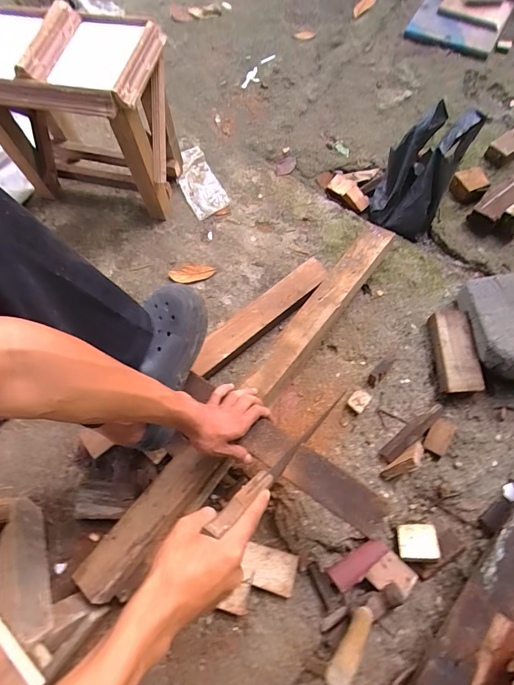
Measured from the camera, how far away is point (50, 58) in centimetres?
63.9

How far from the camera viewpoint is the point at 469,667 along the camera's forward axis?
48.5cm

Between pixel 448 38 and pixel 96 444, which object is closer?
pixel 96 444

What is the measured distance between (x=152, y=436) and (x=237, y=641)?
1.121 feet

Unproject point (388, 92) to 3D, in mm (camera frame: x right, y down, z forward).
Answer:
(370, -703, 1031)

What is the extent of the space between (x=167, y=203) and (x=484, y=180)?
0.721 m

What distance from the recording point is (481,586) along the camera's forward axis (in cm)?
52.0

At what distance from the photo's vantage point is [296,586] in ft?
1.937

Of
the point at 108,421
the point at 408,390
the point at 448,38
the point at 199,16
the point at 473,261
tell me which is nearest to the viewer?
the point at 108,421

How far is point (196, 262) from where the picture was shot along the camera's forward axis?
839 mm

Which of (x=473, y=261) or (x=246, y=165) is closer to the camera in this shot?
(x=473, y=261)

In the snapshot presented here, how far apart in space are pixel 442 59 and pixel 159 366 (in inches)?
47.78

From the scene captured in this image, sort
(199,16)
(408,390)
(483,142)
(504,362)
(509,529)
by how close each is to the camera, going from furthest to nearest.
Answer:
(199,16) → (483,142) → (408,390) → (504,362) → (509,529)

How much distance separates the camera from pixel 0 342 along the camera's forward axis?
280mm

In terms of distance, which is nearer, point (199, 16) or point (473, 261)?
point (473, 261)

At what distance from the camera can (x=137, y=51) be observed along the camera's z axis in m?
0.639

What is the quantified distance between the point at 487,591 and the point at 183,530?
455 mm

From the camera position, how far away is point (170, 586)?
1.066 ft

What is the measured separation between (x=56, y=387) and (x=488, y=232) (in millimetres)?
905

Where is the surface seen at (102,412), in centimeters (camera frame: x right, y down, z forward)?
(-15.3, 7.0, 36.4)

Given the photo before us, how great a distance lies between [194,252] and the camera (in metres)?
0.854

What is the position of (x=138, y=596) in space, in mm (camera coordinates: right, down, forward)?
(-101, 218, 315)

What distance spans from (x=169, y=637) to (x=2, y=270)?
0.345m
